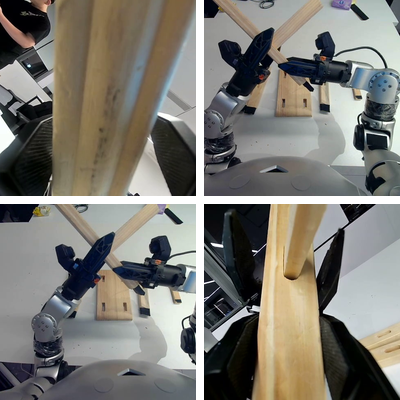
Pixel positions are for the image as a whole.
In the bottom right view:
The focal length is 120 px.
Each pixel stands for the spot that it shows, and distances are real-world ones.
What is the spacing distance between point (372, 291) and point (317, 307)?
0.485 metres

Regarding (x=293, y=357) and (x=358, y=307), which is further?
(x=358, y=307)

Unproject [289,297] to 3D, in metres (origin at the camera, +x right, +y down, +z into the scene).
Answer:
(-0.008, -0.002, 0.079)

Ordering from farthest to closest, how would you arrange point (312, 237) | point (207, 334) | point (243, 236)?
point (207, 334) → point (243, 236) → point (312, 237)

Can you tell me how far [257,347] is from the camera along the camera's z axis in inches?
2.81

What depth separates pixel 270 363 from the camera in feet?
0.208

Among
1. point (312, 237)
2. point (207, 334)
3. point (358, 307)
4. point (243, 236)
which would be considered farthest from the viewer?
point (358, 307)

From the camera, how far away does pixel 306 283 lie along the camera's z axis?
0.085 meters

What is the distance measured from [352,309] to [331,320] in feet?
1.428

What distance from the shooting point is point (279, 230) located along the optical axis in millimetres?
101

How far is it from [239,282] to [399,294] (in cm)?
45.4

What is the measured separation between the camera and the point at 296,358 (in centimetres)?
6.7

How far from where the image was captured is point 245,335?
0.207 ft

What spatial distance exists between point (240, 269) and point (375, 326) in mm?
363

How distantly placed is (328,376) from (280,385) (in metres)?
0.027

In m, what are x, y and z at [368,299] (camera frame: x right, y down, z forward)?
(0.238, -0.008, 0.468)

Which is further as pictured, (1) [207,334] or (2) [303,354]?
(1) [207,334]

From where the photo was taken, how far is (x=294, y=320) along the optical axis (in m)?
0.075

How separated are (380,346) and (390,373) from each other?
0.053m

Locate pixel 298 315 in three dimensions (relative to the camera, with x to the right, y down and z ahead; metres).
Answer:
(-0.002, 0.008, 0.076)

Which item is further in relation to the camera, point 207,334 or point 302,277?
point 207,334

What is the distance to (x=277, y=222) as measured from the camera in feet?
0.340

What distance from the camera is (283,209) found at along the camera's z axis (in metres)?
0.112
